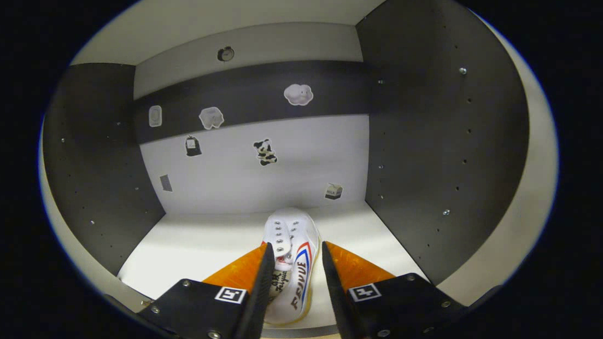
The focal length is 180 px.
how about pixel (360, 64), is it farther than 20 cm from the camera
yep
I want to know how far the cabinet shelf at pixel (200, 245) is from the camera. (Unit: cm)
28 cm
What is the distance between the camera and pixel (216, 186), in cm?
36 cm
